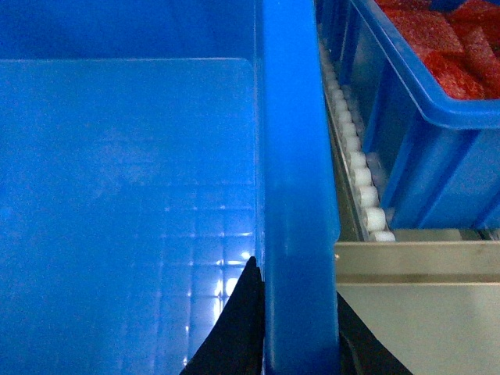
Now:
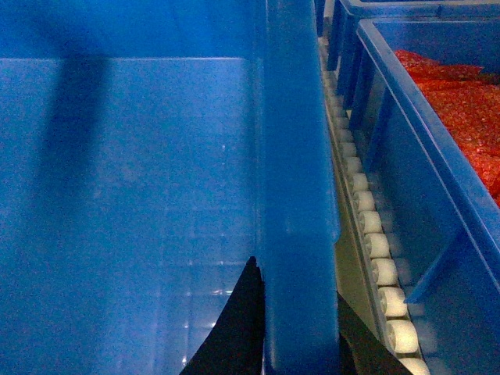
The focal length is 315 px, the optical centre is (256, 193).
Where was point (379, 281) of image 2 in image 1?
[360, 205]
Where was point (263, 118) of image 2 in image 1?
moved
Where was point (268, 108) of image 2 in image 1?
moved
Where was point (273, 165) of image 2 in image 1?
moved
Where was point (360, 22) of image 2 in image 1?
out of view
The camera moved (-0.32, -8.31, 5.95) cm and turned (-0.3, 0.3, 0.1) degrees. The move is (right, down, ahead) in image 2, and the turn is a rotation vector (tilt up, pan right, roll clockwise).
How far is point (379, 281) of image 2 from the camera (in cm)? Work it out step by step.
Same point in image 1: (360, 205)
Lens distortion: small
With the camera's turn undone = (360, 205) rotated by (0.3, -0.3, -0.1) degrees = (358, 203)
Disparity in y = 203 − 281 = -78 px
Pixels from centre = 203 − 193 = 10 px
Depth = (focal length × move down − pixels from centre × move ahead) ÷ disparity = (315 × (-8.31) − 10 × 5.95) ÷ (-78) = (-2617.65 − 59.5) ÷ (-78) = -2677.15 ÷ (-78) = 34.3 cm
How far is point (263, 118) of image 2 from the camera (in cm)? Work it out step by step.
Same point in image 1: it moved, so can't triangulate
Estimated depth ≈ 8.1 cm
